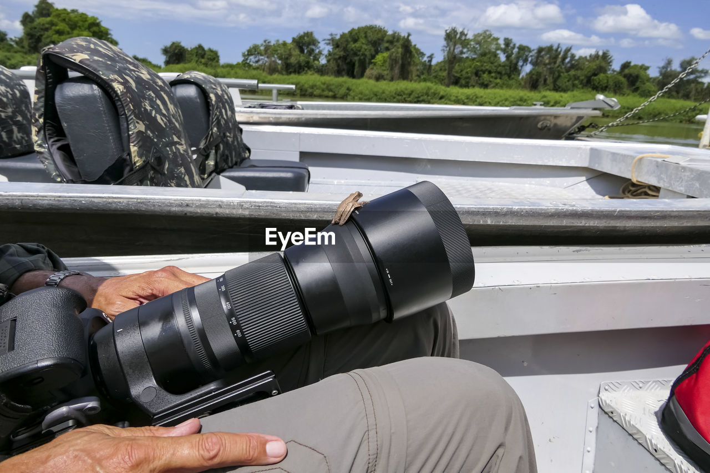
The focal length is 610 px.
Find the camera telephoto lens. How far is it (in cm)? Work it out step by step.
Pixel: (296, 295)
Edge pixels: (94, 371), (463, 229)
Size in the image = sqrt((463 - 94)^2 + (371 - 229)^2) = 395 px
Real size ≈ 34.0 cm
Depth = focal length * real size / size in the image = 610 * 34.0 / 395 = 52.5 cm
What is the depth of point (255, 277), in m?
0.53
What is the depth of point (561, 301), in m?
0.71
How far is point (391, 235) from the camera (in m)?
0.53
